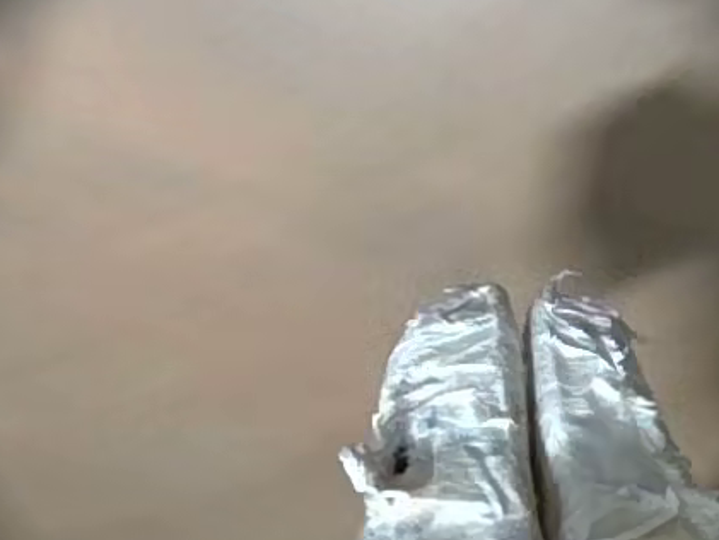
The distance separating the surface at (489, 159) and the surface at (666, 43) is roughly 3.0 in.
The surface at (668, 323) lies at roughly 17.2 in from the camera.
The surface at (323, 298) has a depth from the camera of 18.4 in.
Seen from the camera, the surface at (666, 43) lies at a depth of 15.5 in.
